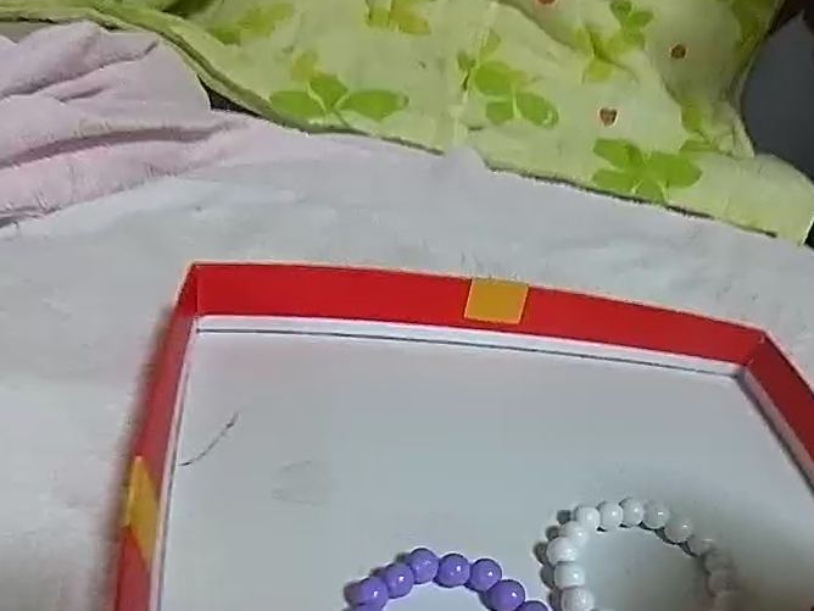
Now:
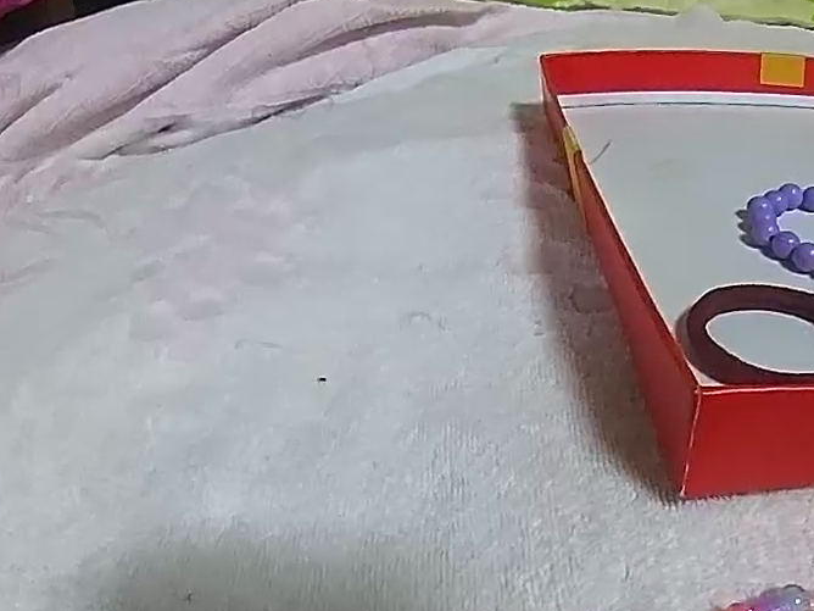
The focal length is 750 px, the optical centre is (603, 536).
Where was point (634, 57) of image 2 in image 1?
[307, 274]
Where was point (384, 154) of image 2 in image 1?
out of view
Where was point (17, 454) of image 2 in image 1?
out of view
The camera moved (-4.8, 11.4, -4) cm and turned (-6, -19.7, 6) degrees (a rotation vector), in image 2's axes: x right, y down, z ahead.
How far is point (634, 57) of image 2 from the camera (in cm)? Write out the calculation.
Match in image 1: (307, 274)
Lens distortion: too large to triangulate
Depth ≈ 31.4 cm
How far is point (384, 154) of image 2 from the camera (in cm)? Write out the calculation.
Match in image 1: out of view, so can't triangulate
Depth ≈ 29.6 cm
